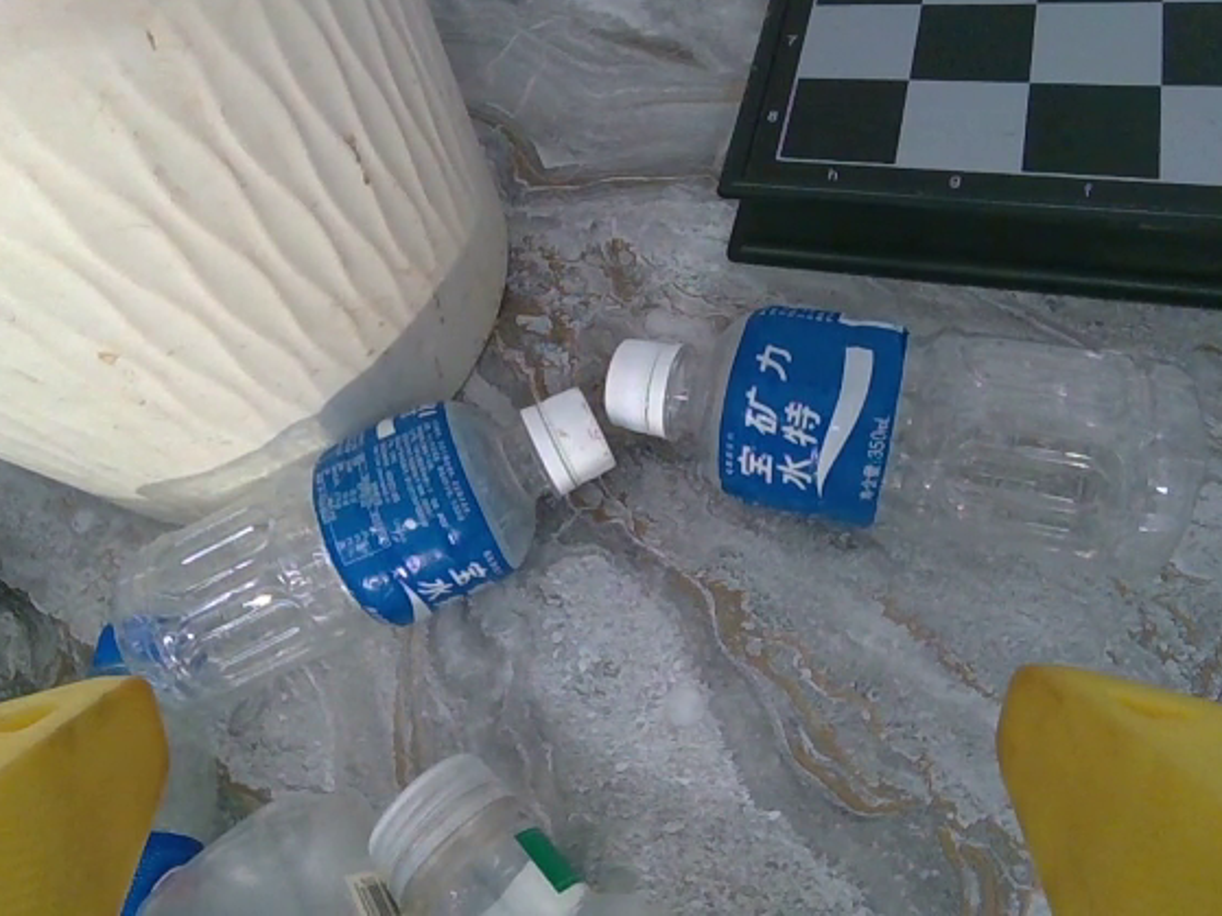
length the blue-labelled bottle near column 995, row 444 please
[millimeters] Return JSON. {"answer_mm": 161}
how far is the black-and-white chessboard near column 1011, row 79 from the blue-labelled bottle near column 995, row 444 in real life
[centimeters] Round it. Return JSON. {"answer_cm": 15}
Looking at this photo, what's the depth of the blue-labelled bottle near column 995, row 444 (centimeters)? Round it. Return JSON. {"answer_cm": 22}
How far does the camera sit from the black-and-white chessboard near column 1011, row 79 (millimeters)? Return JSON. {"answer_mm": 297}
